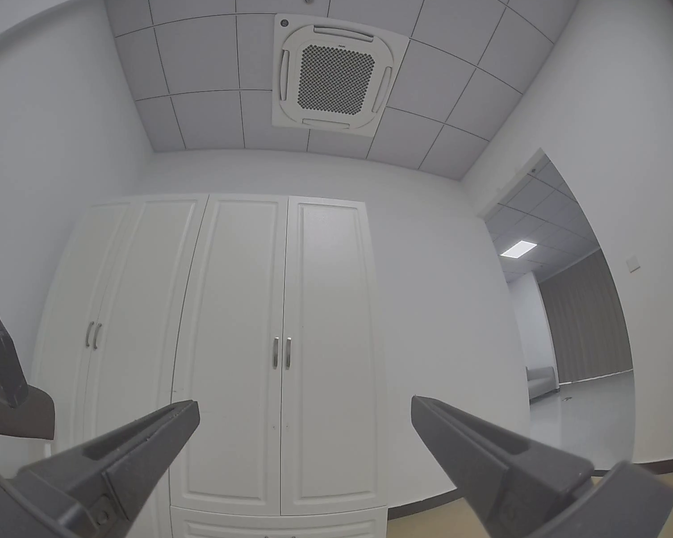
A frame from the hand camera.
So how far is the spot at (202, 261) from the spot at (373, 135)? In metres, please. The spot at (202, 261) and the spot at (373, 135) sit about 1.91 m from each other.
Is the spot at (325, 150) in excess of 3.6 m from the lens? (yes/no) No.
How long would a straight line from the spot at (482, 214) to the spot at (489, 340) be? In metres, please. From the spot at (482, 214) to the spot at (489, 340) it is 1.38 m.
So how much further back is the spot at (373, 135) than the spot at (202, 261), then? In metres, please. From the camera, the spot at (373, 135) is more distant than the spot at (202, 261) by 1.16 m.
